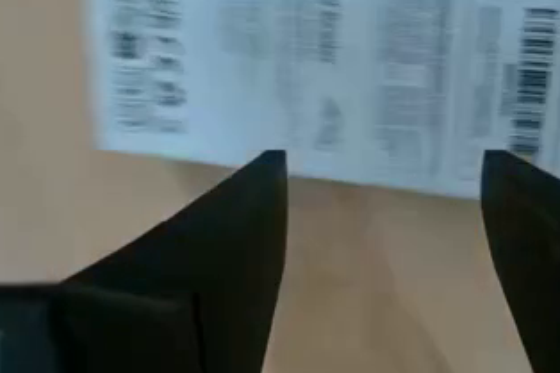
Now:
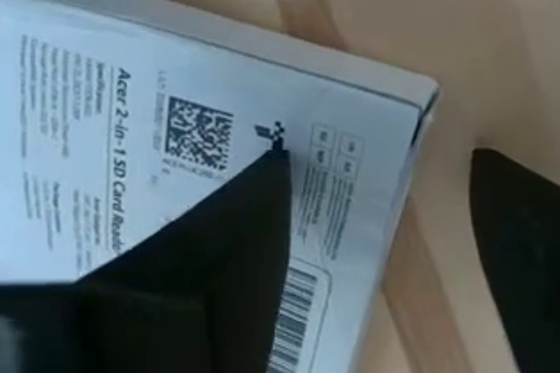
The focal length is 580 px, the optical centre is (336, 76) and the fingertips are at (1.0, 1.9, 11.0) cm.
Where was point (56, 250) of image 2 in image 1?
[252, 83]
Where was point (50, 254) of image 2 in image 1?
[245, 91]
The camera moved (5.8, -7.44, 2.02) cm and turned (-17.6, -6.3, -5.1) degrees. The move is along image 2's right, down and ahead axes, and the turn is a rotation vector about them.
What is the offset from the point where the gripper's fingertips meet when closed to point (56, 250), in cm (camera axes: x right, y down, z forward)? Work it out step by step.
In image 1: (252, 83)
Lens distortion: small
Without the rotation = (252, 83) rotated by (17.6, 6.3, 5.1) degrees = (322, -104)
Shift in y = -104 - 250 = -354 px
Pixels from centre = -104 - 76 = -180 px
Depth = (focal length * move down - pixels from centre * move ahead) / shift = (580 * (-7.44) - (-180) * 2.02) / (-354) = (-4315.2 - (-363.6)) / (-354) = -3951.6 / (-354) = 11.2 cm
Right of the camera = (x - centre x) * depth / focal length = (56 - 336) * 11.2 / 580 = -5.4 cm
Down from the camera = (y - centre y) * depth / focal length = (250 - 76) * 11.2 / 580 = 3.4 cm
From the fingertips = (right, down, depth) - fingertips = (-5.4, 3.4, 11.2) - (1.0, 1.9, 11.0) = (-6.4, 1.5, 0.2) cm
Between the fingers? no
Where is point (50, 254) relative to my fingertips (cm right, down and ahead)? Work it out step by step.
In image 1: (245, 91)
Lens distortion: small
Without the rotation = (245, 91) rotated by (17.6, 6.3, 5.1) degrees = (315, -96)
Shift in y = -96 - 254 = -350 px
Pixels from centre = -96 - 76 = -172 px
Depth = (focal length * move down - pixels from centre * move ahead) / shift = (580 * (-7.44) - (-172) * 2.02) / (-350) = (-4315.2 - (-347.44)) / (-350) = -3967.76 / (-350) = 11.3 cm
Right of the camera = (x - centre x) * depth / focal length = (50 - 336) * 11.3 / 580 = -5.6 cm
Down from the camera = (y - centre y) * depth / focal length = (254 - 76) * 11.3 / 580 = 3.5 cm
From the fingertips = (right, down, depth) - fingertips = (-5.6, 3.5, 11.3) - (1.0, 1.9, 11.0) = (-6.6, 1.6, 0.3) cm
Between the fingers? no
